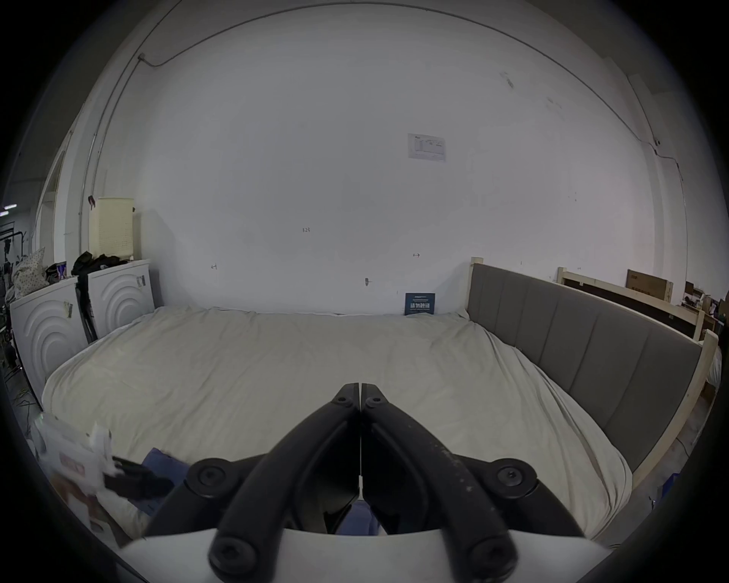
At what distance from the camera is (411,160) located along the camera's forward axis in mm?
1045

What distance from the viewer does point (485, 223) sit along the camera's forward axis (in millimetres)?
1121

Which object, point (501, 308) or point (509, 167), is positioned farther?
point (509, 167)

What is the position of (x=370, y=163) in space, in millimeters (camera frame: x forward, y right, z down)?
(1050, 34, -707)

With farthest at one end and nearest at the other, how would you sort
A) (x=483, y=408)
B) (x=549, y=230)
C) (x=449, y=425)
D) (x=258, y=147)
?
(x=549, y=230)
(x=258, y=147)
(x=483, y=408)
(x=449, y=425)

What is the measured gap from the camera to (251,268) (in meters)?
1.178

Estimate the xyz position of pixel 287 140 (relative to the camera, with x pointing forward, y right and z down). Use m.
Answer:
(1.004, -0.446, -0.885)

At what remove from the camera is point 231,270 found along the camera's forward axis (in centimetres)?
117.8

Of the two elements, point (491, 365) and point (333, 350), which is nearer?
point (491, 365)

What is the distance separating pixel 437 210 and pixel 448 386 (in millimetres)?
938

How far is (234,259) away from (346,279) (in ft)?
2.342

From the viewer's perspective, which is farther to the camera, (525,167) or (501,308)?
(525,167)

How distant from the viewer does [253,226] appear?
112.3 cm

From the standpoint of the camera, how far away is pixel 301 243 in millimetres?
1150

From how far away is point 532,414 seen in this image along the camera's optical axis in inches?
14.56

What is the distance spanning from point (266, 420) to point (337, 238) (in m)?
0.946

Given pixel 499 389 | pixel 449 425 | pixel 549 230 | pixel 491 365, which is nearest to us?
pixel 449 425

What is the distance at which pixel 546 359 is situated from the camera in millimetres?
483

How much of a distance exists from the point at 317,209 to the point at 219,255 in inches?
27.46

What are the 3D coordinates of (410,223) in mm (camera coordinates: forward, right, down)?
(1129, 250, -378)

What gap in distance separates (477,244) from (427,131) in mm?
734

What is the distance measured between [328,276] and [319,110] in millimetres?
1015

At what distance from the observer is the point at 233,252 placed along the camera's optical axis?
45.46 inches
